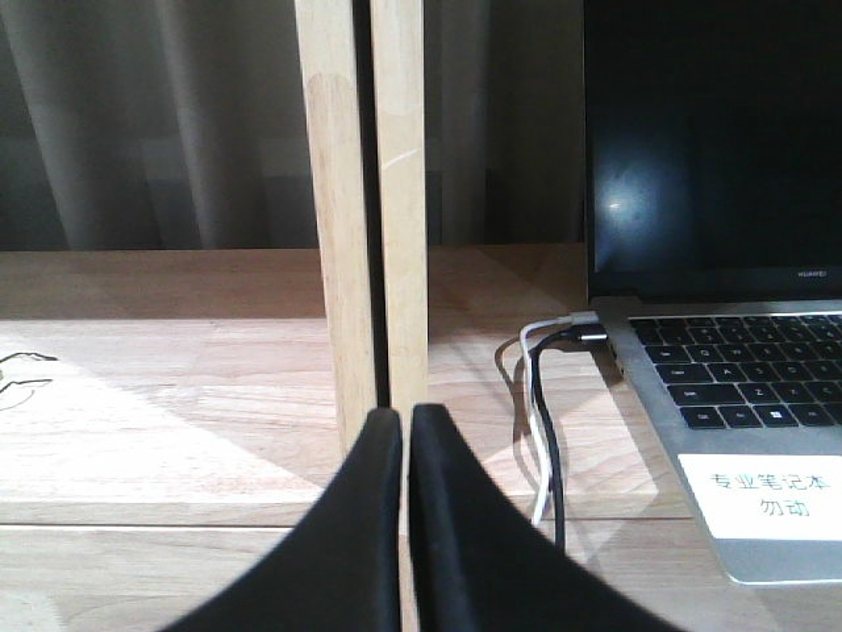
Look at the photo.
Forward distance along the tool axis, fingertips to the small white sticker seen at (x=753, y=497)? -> 144 millimeters or so.
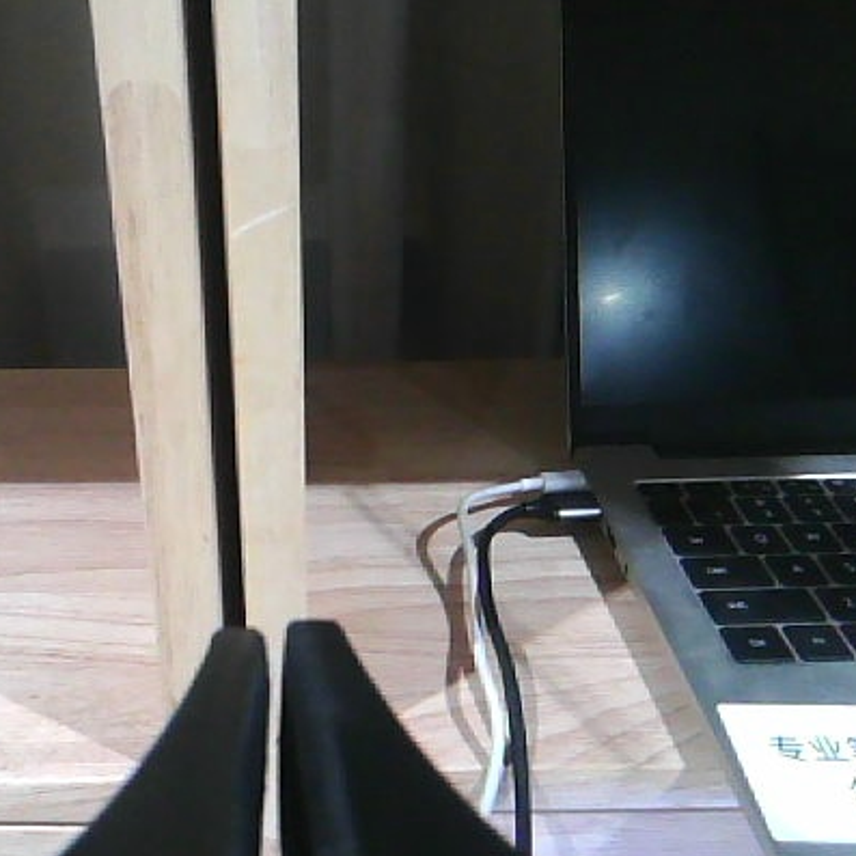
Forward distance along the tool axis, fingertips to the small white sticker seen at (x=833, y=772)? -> 144 millimeters or so.
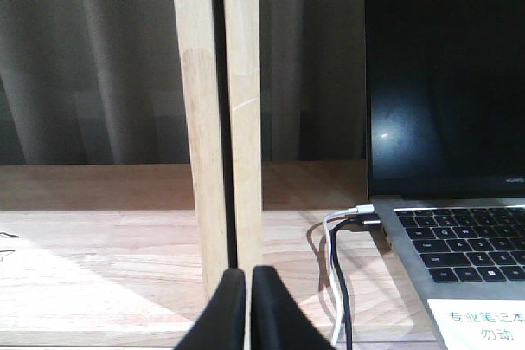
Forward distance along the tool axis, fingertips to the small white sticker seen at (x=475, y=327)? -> 144 millimeters or so.
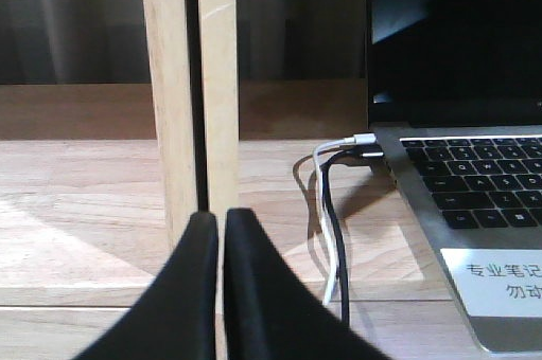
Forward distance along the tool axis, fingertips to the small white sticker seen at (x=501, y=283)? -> 144 millimeters or so.
